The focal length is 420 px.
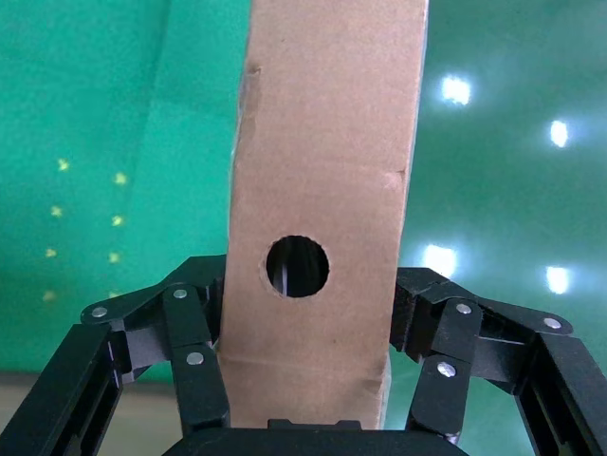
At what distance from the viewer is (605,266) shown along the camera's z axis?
2.872 ft

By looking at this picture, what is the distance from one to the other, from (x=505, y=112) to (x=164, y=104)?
2.025ft

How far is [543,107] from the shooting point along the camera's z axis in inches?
33.03

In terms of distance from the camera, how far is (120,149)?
52.5cm

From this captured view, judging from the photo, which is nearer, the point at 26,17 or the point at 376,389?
the point at 376,389

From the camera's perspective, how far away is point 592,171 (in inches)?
34.62

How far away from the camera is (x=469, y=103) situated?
0.77m

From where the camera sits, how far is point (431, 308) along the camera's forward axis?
11.8cm

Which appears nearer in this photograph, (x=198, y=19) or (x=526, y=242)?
(x=198, y=19)

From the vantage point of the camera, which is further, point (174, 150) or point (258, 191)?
point (174, 150)

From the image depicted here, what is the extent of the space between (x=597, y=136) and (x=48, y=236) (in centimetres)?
101.7

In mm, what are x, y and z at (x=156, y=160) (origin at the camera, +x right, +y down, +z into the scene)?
(-199, -91, 542)

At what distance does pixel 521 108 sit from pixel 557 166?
136mm

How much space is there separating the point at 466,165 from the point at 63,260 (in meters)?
0.66

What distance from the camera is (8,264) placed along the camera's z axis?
0.47 m

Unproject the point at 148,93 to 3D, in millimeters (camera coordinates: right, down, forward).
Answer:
(-211, -182, 545)

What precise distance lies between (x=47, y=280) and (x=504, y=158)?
77.1 cm

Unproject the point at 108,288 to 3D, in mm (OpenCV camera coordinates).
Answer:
(-249, 77, 507)

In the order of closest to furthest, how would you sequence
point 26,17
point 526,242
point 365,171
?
point 365,171 < point 26,17 < point 526,242

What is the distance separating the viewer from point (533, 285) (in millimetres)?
795

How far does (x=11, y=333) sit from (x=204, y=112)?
14.69 inches

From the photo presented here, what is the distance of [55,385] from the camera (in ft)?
0.26

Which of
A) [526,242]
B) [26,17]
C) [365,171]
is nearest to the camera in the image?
[365,171]
